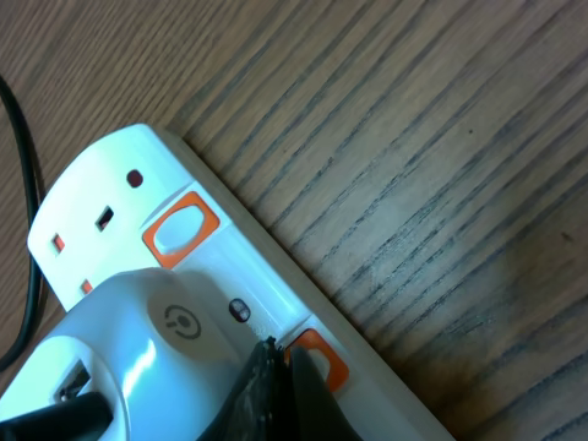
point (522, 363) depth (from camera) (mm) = 103
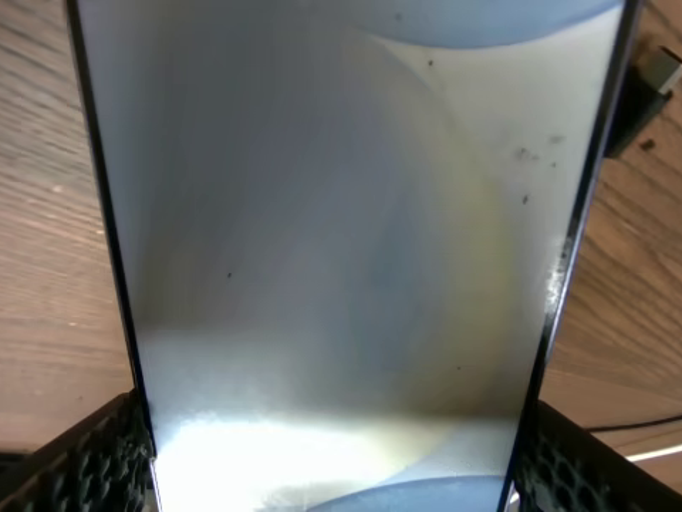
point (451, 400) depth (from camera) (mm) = 83
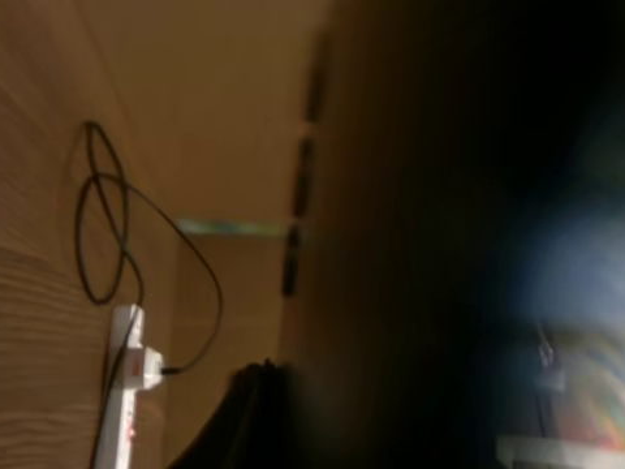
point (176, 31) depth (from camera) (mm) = 456
